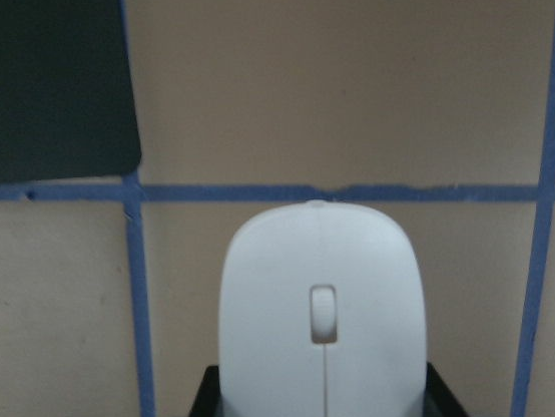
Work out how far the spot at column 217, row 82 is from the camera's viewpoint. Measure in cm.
27.2 centimeters
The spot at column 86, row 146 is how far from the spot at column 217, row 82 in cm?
8.6 centimeters
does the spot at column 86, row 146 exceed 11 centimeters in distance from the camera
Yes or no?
yes
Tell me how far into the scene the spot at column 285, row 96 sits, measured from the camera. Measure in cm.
27.3 centimeters
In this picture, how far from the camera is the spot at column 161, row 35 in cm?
26.6 centimeters
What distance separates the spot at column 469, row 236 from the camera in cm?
28.9 centimeters
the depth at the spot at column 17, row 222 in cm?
28.8 centimeters
